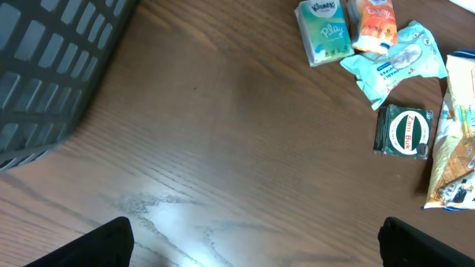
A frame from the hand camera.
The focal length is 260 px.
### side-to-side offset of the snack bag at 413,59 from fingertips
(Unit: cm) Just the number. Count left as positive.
-19.3

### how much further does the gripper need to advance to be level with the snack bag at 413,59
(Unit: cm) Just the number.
24.8

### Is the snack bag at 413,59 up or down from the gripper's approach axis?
up

